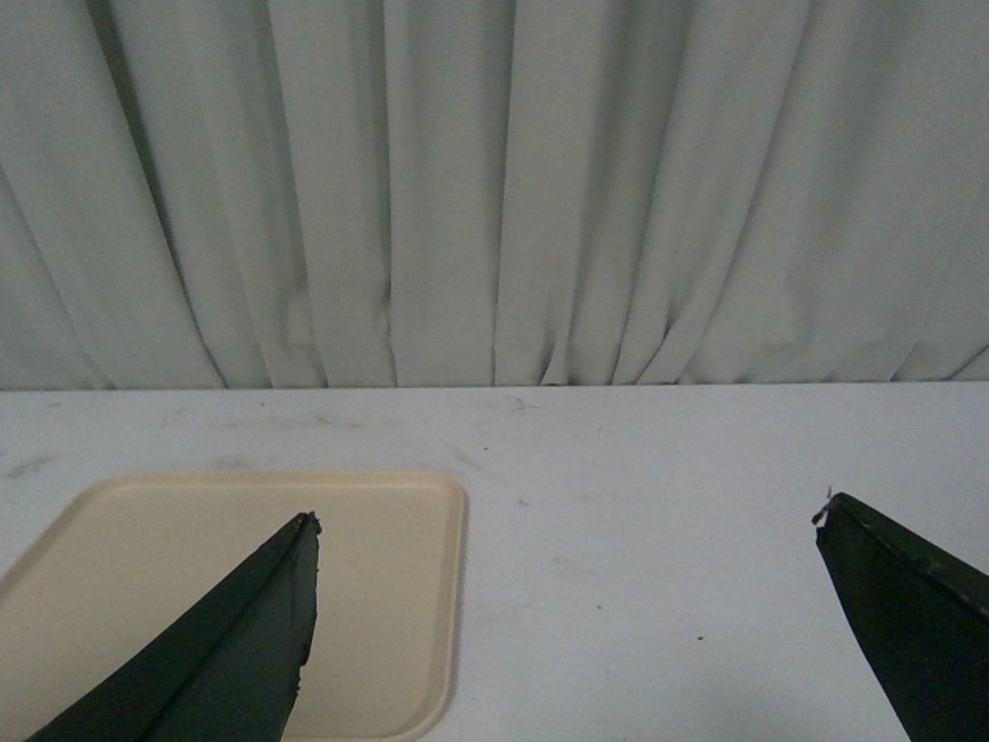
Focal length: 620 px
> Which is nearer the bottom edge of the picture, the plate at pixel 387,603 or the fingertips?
The plate at pixel 387,603 is nearer the bottom of the picture than the fingertips.
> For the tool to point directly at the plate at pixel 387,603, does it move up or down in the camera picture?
The gripper should go down.
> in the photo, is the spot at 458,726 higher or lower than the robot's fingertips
In the photo, the spot at 458,726 appears lower than the robot's fingertips.
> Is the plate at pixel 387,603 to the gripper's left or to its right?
Left, no doubt.
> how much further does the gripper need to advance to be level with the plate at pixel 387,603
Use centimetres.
I'd say 20.0 cm.
